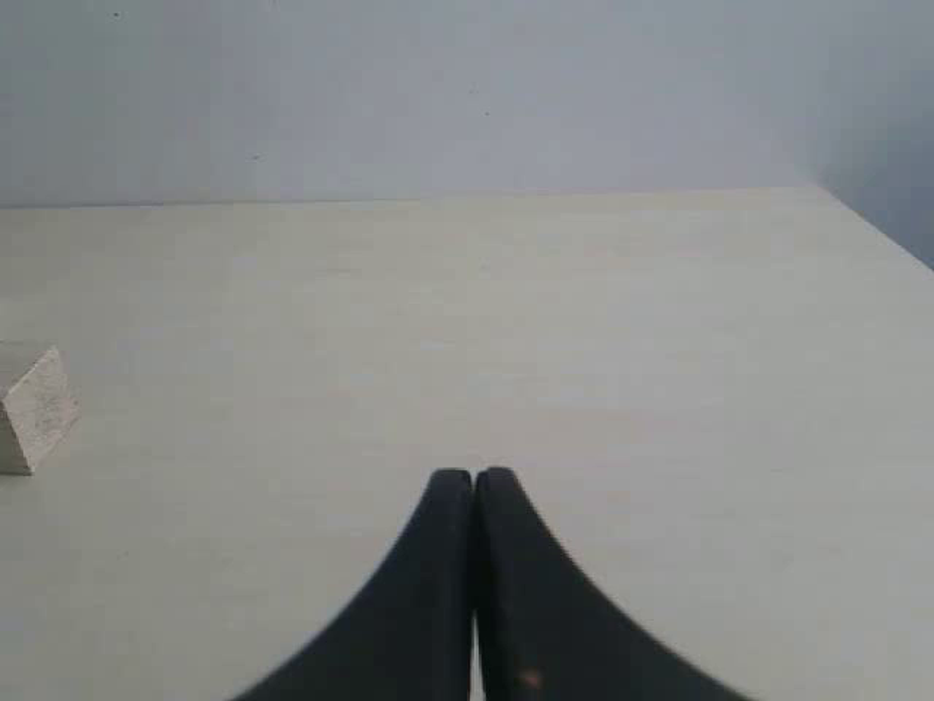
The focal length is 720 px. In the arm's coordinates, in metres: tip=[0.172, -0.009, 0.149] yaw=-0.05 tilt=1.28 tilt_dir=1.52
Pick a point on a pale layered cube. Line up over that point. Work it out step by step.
Pale layered cube: pixel (31, 406)
Where the gripper would land: below the image
Offset right in the image ≈ -0.220 m
Offset up in the image ≈ 0.200 m
Image right, in the arm's axes = (cos(yaw), sin(yaw)) = (cos(-0.05), sin(-0.05)) = (0.999, -0.050)
Image up, in the arm's axes = (-sin(yaw), cos(yaw)) = (0.050, 0.999)
Move = offset right · image right + offset up · image up = -0.220 · (0.999, -0.050) + 0.200 · (0.050, 0.999) = (-0.210, 0.211) m
Goal = tip + move = (0.172, -0.009) + (-0.210, 0.211) = (-0.038, 0.202) m
Length of the move = √((-0.210)² + 0.211²) = 0.298 m
Lined up to begin with (within 0.02 m)? 0.298 ≥ 0.02, so no
